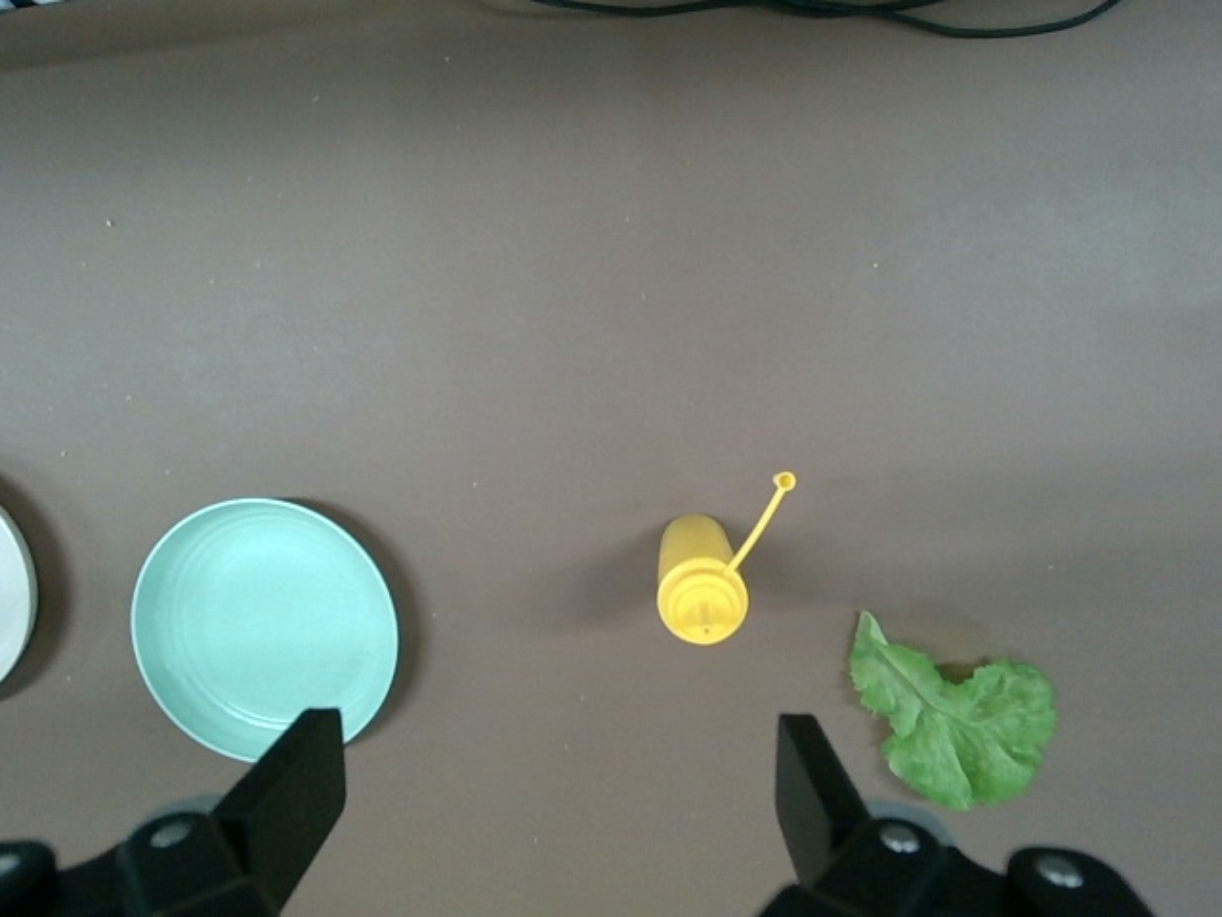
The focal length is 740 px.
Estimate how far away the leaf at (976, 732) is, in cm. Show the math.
Real size ≈ 13.8 cm
Edges: (860, 694), (1042, 754)
Apparent size = √((1042 − 860)² + (754 − 694)²) = 192 px
Depth = focal length × real size / apparent size = 740 × 13.8 / 192 = 53.2 cm
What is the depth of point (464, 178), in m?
0.511
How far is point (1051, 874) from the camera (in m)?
0.095
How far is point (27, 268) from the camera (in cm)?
53.6
